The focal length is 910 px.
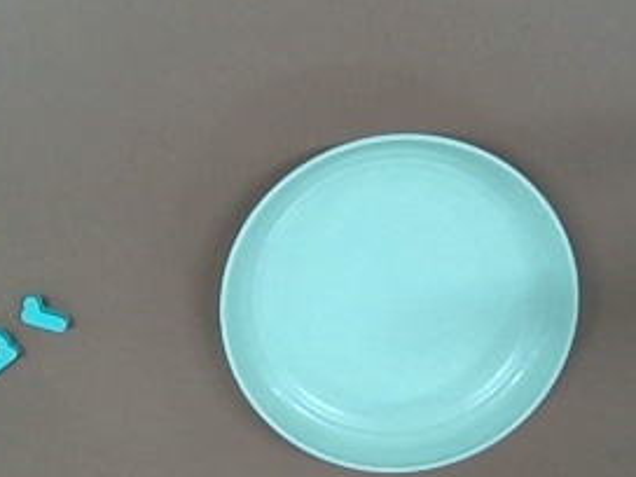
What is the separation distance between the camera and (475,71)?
48.7 centimetres

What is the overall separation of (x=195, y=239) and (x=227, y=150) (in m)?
0.054

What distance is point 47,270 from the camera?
1.678ft

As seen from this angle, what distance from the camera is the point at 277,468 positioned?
1.801 ft

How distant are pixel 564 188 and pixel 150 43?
0.779 ft

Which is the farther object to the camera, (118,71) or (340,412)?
(340,412)

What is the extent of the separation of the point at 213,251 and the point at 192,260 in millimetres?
13

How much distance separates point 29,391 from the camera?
0.531 metres

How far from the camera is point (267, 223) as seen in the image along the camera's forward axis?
0.490m

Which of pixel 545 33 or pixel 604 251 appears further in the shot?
pixel 604 251

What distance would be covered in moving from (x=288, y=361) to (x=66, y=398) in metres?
0.134

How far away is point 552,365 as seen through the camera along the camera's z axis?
1.672 feet

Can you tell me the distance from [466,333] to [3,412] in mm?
277

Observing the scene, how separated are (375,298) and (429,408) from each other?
0.253 feet

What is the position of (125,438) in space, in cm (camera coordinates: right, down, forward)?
(-11.6, 12.1, 54.1)

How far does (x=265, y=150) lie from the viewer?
497 mm

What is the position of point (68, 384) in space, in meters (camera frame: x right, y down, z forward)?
(-0.146, 0.086, 0.530)

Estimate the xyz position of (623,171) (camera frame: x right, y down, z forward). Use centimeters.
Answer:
(17.1, -3.7, 50.3)

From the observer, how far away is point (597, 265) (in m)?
0.517

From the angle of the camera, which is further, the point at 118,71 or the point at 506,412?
the point at 506,412

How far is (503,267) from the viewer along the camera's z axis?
51.2 centimetres
